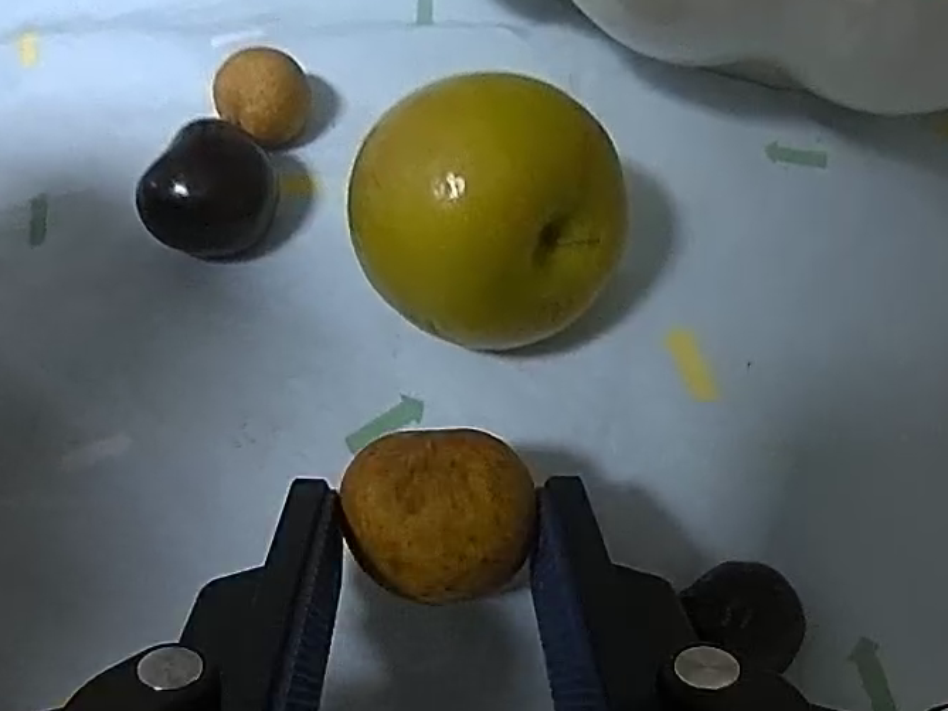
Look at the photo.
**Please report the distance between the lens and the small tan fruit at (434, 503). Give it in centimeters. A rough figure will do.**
~11 centimeters

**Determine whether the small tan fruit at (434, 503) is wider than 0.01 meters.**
yes

